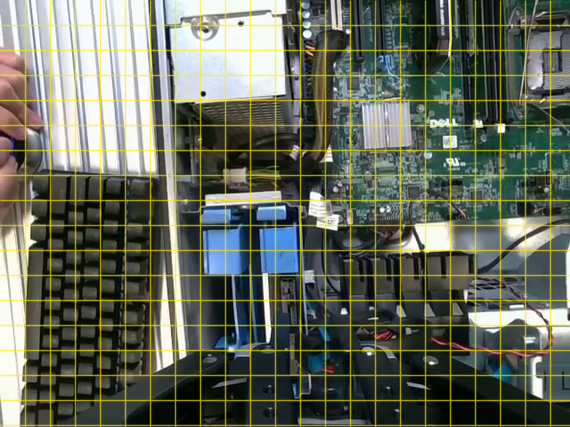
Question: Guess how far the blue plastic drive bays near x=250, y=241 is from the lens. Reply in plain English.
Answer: Maybe 23.3cm.

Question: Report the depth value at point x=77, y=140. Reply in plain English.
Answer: It's roughly 37.2cm from the lens.

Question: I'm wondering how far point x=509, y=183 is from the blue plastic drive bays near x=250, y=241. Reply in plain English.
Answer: About 26.0cm, straight-line.

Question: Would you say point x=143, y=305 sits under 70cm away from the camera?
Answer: yes

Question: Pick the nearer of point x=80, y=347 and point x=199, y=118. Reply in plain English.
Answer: Point x=199, y=118, it seems.

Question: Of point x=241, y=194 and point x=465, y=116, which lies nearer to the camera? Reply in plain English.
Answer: point x=241, y=194

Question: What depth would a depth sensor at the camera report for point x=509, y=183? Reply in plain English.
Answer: Looks like 33.0cm.

